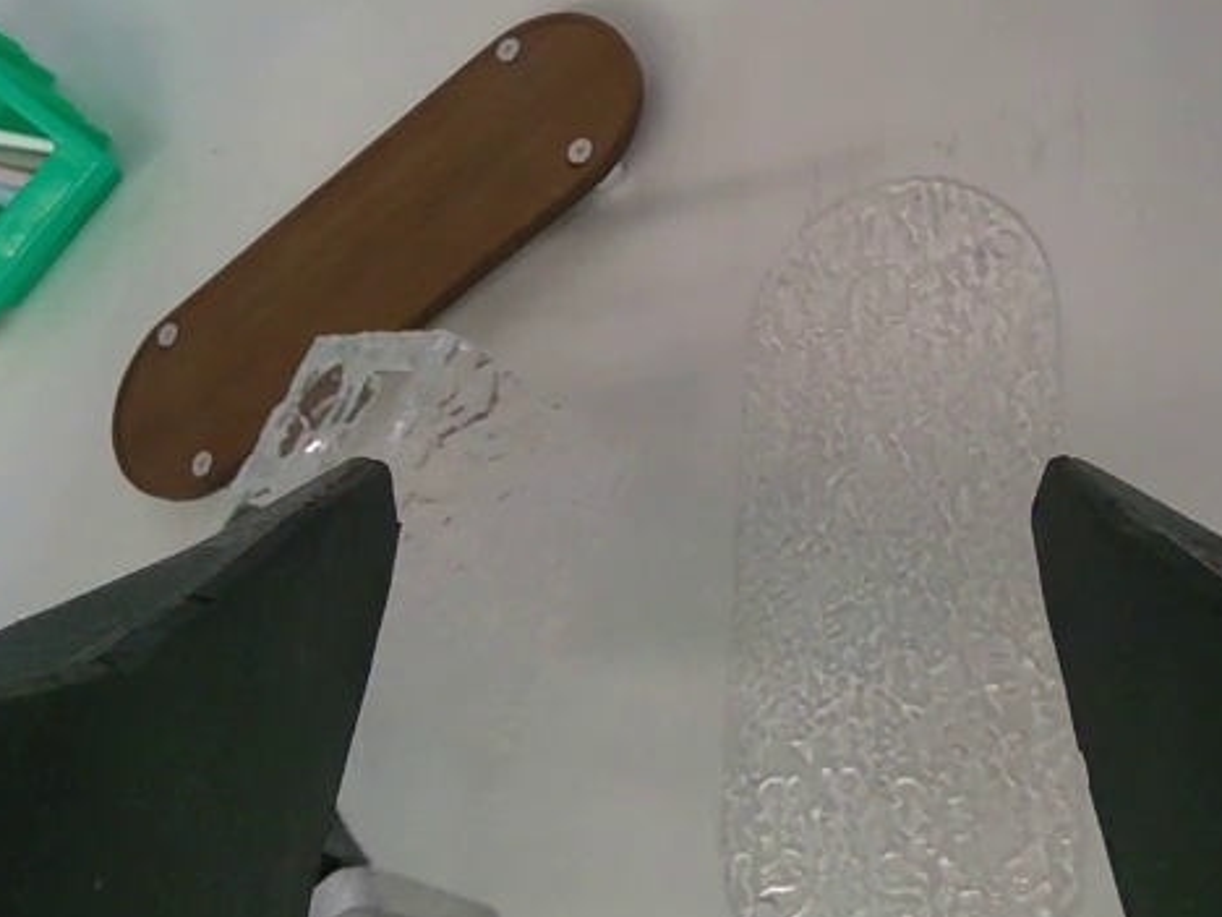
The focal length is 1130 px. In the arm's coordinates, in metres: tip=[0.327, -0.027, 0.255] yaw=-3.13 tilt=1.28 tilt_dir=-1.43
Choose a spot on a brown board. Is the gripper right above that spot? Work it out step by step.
Brown board: pixel (500, 152)
Spot straight below the gripper: (1038, 654)
Offset right in the image ≈ -0.206 m
Offset up in the image ≈ 0.221 m
Image right, in the arm's axes = (cos(yaw), sin(yaw)) = (cos(-3.13), sin(-3.13)) = (-1.000, -0.012)
Image up, in the arm's axes = (-sin(yaw), cos(yaw)) = (0.012, -1.000)
Move = offset right · image right + offset up · image up = -0.206 · (-1.000, -0.012) + 0.221 · (0.012, -1.000) = (0.209, -0.219) m
New position = tip + move = (0.327, -0.027) + (0.209, -0.219) = (0.536, -0.246) m
Length of the move = √(0.209² + (-0.219)²) = 0.303 m
Lined up (within 0.02 m)? 0.303 ≥ 0.02, so no
